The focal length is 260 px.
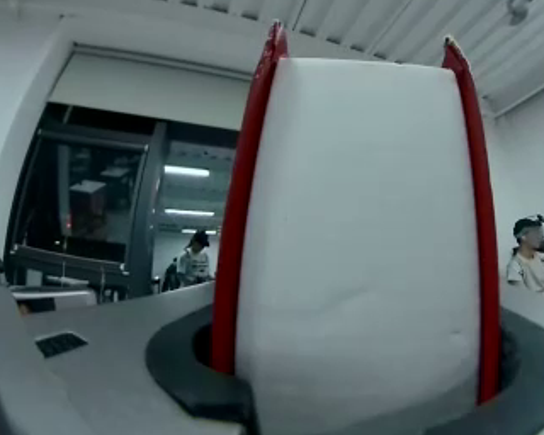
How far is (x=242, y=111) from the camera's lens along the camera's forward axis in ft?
6.184

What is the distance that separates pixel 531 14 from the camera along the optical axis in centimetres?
96.1

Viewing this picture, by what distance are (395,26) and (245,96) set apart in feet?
4.535

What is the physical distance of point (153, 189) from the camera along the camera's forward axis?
175.0 centimetres

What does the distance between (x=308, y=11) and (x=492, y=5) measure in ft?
5.107

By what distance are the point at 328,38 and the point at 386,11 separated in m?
0.555

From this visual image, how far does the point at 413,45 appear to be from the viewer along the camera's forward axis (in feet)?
5.511

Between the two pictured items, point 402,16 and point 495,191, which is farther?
point 495,191

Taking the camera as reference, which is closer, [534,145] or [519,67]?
[519,67]

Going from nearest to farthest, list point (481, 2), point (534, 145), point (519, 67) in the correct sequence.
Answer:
point (481, 2) < point (519, 67) < point (534, 145)

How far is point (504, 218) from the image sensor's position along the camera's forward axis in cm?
194.6

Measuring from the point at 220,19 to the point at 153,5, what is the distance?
527 millimetres

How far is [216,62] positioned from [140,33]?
2.051 ft

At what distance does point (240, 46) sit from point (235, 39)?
64mm

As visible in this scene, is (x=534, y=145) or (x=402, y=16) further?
(x=534, y=145)

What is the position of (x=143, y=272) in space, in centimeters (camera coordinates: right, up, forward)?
(-79.1, -35.5, 165.3)

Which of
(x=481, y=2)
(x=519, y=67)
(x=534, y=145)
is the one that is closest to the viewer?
(x=481, y=2)

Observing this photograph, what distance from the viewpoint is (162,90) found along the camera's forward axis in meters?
1.788

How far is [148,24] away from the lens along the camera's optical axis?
5.081 feet

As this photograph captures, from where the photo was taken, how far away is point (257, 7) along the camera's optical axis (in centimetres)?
158.1

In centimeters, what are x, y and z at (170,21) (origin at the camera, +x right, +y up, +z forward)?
(-82.9, 131.8, 154.7)

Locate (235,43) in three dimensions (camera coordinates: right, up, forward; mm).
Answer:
(-344, 1238, 1663)

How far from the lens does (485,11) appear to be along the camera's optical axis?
1.124m
